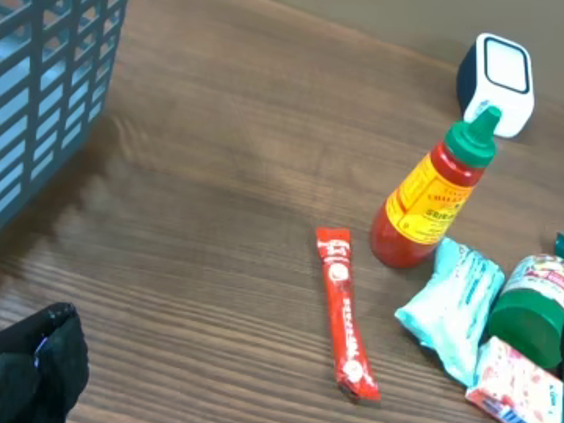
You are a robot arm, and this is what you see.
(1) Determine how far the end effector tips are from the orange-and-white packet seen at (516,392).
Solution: about 380 millimeters
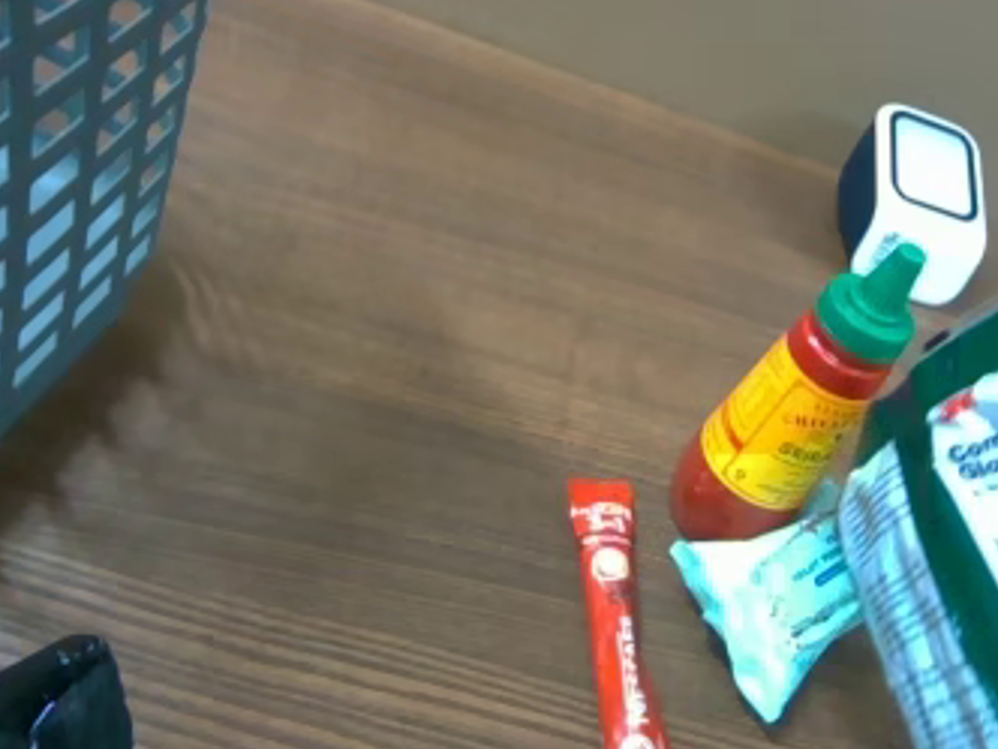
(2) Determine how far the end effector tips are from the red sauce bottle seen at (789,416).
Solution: about 338 millimeters
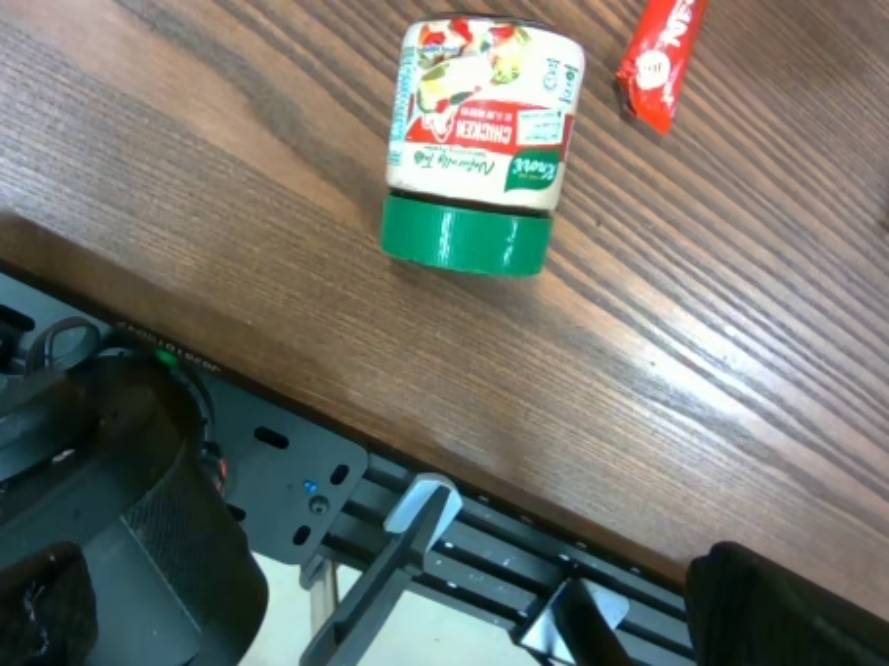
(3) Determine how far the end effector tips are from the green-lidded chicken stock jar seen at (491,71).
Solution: about 171 millimeters
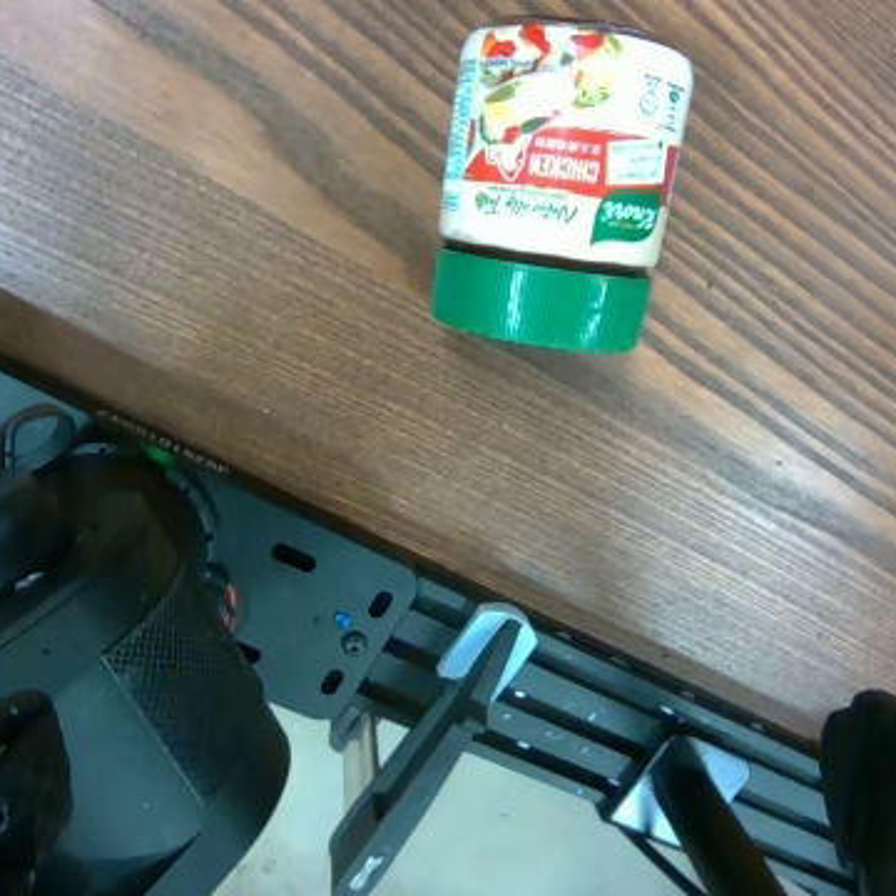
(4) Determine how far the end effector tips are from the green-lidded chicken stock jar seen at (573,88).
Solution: about 171 millimeters
